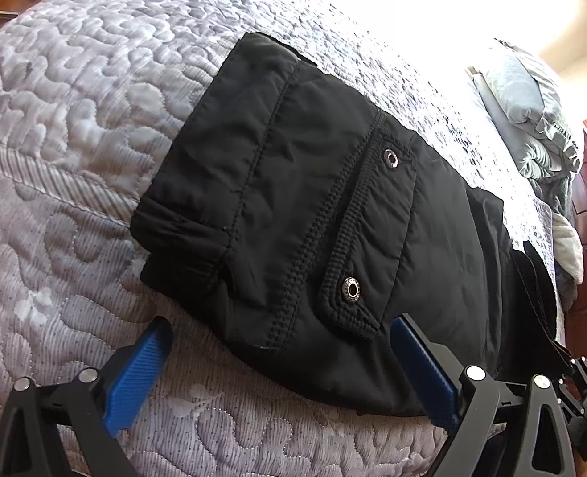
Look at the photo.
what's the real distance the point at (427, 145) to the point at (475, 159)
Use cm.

42.3 cm

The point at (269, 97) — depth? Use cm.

11.7 cm

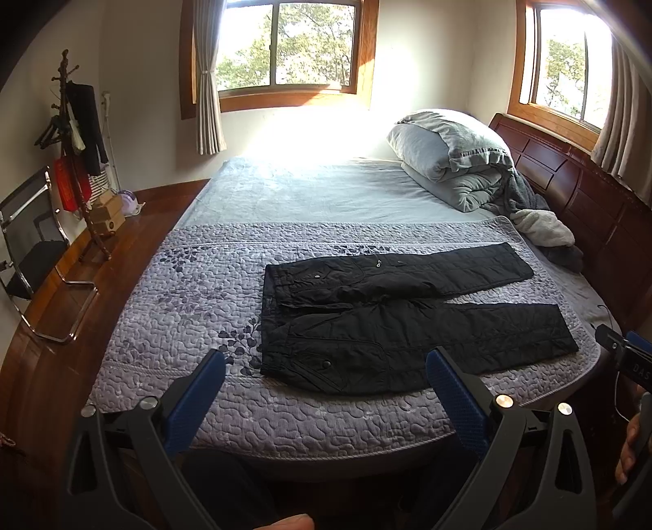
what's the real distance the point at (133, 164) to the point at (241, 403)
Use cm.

264.0 cm

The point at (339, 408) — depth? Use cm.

41.7 cm

